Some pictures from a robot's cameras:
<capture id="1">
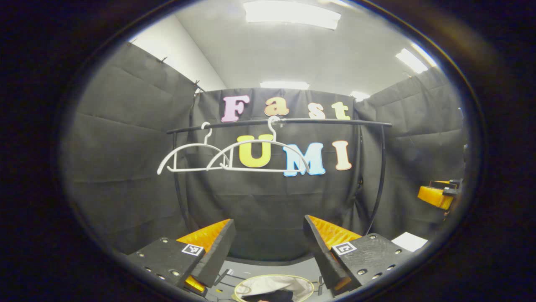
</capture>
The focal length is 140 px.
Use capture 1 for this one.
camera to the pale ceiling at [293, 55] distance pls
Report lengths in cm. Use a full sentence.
The depth at the pale ceiling at [293, 55] is 190.0 cm.
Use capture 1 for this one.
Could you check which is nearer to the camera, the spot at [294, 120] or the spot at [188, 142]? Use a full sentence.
Of the spot at [294, 120] and the spot at [188, 142], the one in front from the camera's view is the spot at [294, 120].
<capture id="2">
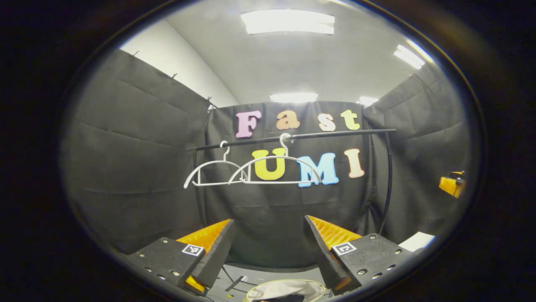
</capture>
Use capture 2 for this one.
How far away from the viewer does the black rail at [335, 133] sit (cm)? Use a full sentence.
From where the picture was taken, the black rail at [335, 133] is about 46.8 cm away.
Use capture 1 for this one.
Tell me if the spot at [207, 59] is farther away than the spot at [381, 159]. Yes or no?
yes
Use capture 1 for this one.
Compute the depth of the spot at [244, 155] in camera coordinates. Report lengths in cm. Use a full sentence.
In camera coordinates, the spot at [244, 155] has a depth of 115.3 cm.
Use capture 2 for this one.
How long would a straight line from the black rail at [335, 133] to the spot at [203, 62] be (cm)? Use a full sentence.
The segment joining the black rail at [335, 133] and the spot at [203, 62] has a length of 324.5 cm.
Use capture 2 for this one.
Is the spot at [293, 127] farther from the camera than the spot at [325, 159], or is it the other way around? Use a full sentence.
Depth comparison of the spot at [293, 127] and the spot at [325, 159]: the farther is the spot at [293, 127].
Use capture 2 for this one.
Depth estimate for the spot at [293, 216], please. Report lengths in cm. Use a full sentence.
The spot at [293, 216] lies at roughly 99.8 cm from the camera.
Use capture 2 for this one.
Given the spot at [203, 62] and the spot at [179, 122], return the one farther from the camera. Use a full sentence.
Comparing the spot at [203, 62] with the spot at [179, 122], the object at greater depth is the spot at [203, 62].
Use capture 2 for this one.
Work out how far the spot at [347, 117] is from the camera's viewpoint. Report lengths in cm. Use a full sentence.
The distance from the camera to the spot at [347, 117] comes out to 121.9 cm.
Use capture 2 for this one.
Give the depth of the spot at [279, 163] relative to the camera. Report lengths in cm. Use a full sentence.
The z-distance from the camera to the spot at [279, 163] is 119.8 cm.
